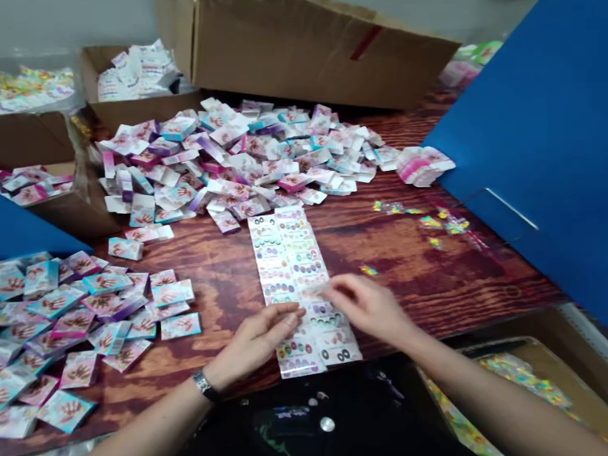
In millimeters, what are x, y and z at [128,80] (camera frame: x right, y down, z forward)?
(-516, -571, 714)

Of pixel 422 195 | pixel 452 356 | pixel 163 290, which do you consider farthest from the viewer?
pixel 422 195

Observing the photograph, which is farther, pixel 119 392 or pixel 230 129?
pixel 230 129

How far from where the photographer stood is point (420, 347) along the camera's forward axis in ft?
0.965

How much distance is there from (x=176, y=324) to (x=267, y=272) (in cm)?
18.5

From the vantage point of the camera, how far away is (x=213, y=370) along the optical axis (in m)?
0.247

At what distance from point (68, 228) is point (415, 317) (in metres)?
0.642

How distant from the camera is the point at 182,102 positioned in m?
0.638

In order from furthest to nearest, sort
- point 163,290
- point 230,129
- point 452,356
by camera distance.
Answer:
point 230,129 > point 163,290 > point 452,356

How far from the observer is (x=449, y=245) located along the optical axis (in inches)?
23.41

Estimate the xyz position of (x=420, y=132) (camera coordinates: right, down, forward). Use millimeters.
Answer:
(340, -377, 859)

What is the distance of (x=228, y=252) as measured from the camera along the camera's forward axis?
48.5 cm

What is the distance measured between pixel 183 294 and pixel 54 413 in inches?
10.14

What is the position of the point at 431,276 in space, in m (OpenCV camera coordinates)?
(0.245, 0.129, 0.533)

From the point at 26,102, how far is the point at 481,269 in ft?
3.673

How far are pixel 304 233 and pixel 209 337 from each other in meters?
0.299

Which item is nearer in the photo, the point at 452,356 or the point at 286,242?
the point at 452,356

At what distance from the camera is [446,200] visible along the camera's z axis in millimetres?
681

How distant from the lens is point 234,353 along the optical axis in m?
0.258

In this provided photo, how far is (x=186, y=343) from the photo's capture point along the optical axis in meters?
0.364

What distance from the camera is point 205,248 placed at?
1.583ft

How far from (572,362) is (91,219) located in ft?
4.374

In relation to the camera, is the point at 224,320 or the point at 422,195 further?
the point at 422,195
